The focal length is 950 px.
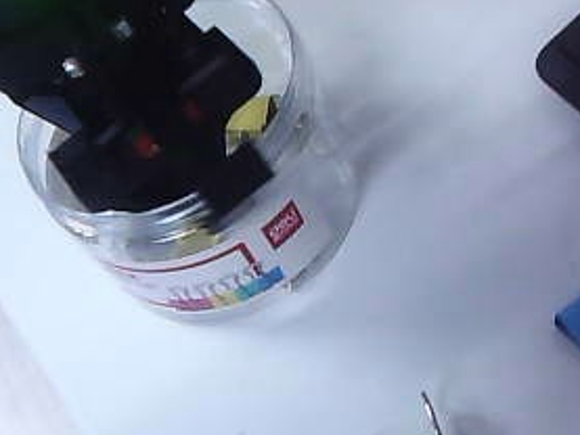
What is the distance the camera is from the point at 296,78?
279 millimetres

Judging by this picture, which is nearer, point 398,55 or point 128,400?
point 128,400

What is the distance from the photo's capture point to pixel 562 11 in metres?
0.348

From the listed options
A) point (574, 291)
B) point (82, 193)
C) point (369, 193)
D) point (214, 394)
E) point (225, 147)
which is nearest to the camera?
point (225, 147)

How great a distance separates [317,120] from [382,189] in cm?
5.1

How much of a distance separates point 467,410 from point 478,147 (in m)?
0.094

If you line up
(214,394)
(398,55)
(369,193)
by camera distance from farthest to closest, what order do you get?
(398,55) > (369,193) > (214,394)

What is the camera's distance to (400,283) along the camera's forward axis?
31.1 cm

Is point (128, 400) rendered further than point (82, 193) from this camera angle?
Yes

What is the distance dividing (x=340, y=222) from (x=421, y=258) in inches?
1.15

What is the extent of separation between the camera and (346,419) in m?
0.292

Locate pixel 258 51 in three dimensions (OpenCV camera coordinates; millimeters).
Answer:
(-10, -51, 291)

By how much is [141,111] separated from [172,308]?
0.100 m

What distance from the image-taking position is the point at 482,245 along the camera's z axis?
12.14 inches

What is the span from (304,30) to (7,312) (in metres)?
0.163

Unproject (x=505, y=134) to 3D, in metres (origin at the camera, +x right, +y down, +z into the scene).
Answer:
(0.073, -0.028, 0.328)

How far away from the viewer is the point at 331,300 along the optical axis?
31.5 centimetres

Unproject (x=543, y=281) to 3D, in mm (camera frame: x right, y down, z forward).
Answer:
(77, 20, 295)

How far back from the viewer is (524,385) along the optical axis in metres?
0.280

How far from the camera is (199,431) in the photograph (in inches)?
12.06

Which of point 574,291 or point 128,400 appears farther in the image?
point 128,400

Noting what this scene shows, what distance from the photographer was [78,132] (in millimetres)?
252

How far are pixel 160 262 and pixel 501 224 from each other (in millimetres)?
111
